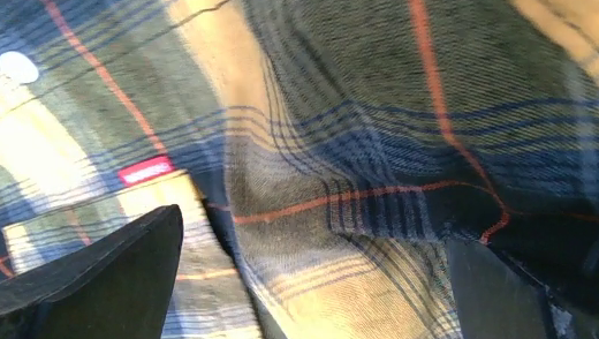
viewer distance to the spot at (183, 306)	21.0 centimetres
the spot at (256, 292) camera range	18.4 centimetres
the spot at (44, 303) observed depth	8.2 centimetres
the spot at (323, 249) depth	15.9 centimetres
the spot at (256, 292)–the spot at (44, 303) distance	10.8 centimetres
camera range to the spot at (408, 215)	14.5 centimetres
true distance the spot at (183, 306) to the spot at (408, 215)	11.2 centimetres
